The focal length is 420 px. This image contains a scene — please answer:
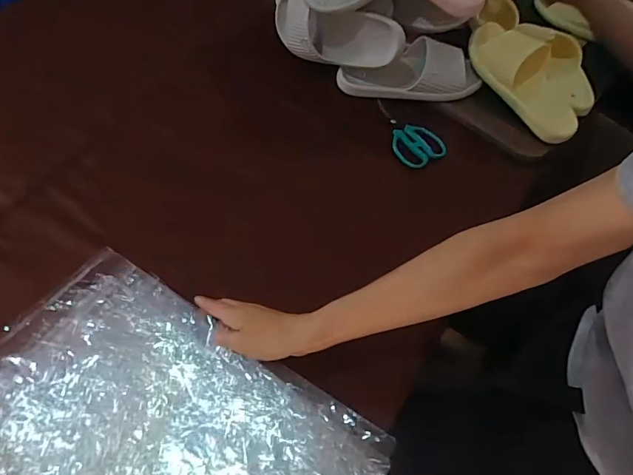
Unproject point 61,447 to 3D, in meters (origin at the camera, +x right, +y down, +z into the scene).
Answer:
(-0.262, 0.216, 0.429)

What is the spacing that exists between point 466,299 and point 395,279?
0.07 m

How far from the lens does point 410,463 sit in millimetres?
499

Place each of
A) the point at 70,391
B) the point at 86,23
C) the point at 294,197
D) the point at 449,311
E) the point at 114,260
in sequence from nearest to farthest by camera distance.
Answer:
the point at 449,311, the point at 70,391, the point at 114,260, the point at 294,197, the point at 86,23

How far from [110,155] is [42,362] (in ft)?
1.06

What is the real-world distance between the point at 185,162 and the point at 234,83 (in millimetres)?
216

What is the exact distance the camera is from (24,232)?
0.58 metres

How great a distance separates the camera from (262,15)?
817mm

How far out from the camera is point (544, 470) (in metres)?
0.47

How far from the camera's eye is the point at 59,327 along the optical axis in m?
0.49

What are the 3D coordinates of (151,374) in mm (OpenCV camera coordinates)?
(-191, 158, 481)

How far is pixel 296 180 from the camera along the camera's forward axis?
0.70 metres

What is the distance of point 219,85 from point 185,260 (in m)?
0.38

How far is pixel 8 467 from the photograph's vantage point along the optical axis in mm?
406

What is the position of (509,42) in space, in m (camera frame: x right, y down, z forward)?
(0.353, -0.355, 0.760)

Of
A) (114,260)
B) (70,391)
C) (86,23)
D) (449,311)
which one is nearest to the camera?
(449,311)

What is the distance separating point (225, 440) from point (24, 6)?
0.86 meters

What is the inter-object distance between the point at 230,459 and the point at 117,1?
31.62 inches

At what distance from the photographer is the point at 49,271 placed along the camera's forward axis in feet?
1.80

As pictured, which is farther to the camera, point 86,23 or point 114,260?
point 86,23

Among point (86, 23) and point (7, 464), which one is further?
point (86, 23)

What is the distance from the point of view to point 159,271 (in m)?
0.56

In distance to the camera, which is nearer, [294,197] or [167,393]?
[167,393]
